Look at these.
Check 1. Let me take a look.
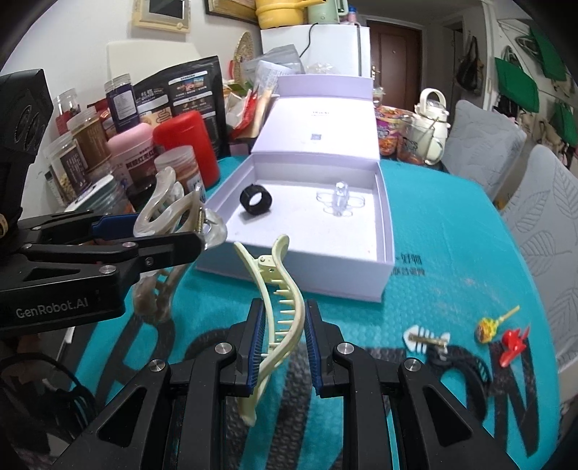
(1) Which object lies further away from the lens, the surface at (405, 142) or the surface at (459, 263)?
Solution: surface at (405, 142)
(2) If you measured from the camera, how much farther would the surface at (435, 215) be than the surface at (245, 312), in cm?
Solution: 8.0
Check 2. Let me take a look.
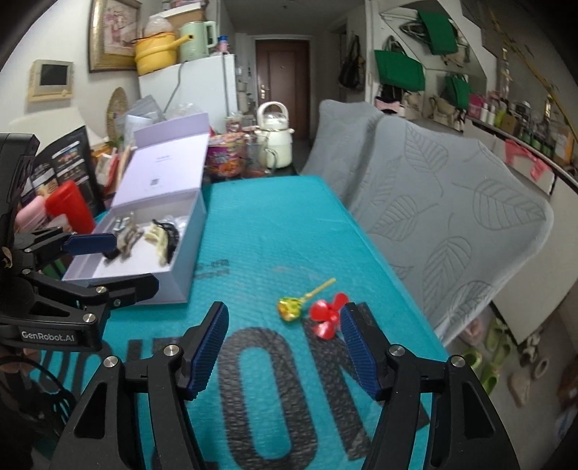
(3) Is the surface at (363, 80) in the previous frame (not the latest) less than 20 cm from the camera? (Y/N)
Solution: N
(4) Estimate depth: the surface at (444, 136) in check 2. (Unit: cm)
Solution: 33.9
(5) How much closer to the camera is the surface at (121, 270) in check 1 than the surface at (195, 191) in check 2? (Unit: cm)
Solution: 32.6
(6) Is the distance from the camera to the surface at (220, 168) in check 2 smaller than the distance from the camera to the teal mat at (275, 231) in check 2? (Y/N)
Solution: N
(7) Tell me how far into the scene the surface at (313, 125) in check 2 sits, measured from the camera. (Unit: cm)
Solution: 339.9
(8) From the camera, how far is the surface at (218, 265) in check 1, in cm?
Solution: 24.5
